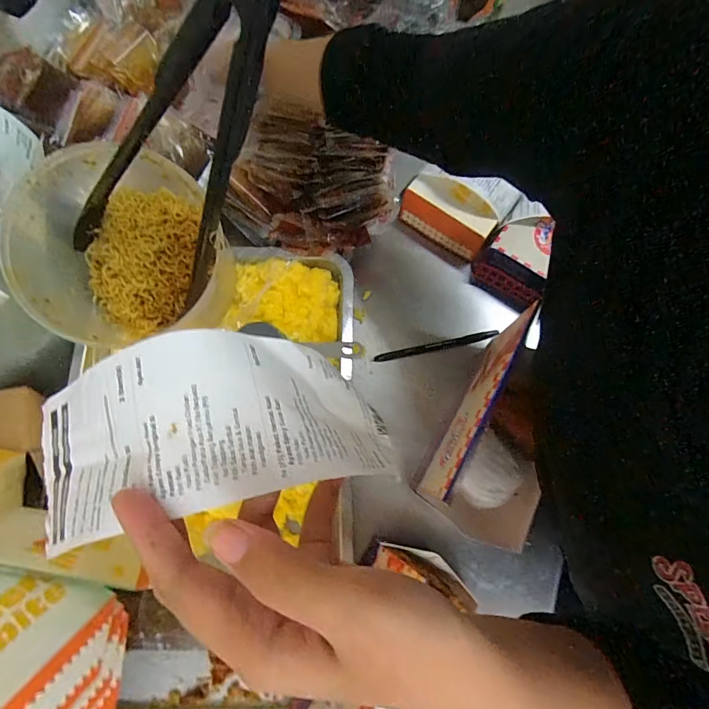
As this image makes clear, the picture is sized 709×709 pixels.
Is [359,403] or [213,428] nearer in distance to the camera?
[213,428]

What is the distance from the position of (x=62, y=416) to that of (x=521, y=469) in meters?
0.384

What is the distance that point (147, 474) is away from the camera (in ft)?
0.546

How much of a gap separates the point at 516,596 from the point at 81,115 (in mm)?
740

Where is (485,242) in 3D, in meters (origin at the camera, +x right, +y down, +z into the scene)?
(0.151, -0.130, 0.471)

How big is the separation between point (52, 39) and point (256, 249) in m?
0.416

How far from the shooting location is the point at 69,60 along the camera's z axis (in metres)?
0.533

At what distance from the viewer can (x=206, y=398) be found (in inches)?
6.86

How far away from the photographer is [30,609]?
279mm

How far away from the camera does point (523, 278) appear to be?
1.545ft

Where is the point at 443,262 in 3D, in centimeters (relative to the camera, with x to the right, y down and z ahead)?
(11.8, -12.2, 54.1)

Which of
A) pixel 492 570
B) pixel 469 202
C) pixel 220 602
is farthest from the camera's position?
pixel 469 202

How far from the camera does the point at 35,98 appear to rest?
0.550 m

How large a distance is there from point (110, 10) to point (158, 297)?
1.477ft

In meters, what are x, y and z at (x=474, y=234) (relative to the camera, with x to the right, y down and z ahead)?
(0.139, -0.139, 0.471)

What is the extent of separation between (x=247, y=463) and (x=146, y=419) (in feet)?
0.158

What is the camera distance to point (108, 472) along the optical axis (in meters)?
0.178

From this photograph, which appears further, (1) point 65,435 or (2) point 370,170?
(2) point 370,170

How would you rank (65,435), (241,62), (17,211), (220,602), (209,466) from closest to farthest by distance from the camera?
(220,602) < (209,466) < (65,435) < (241,62) < (17,211)

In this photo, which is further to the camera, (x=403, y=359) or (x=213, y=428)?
(x=403, y=359)

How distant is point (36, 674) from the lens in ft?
0.826

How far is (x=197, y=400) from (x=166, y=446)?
22 millimetres

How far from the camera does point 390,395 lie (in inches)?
18.67
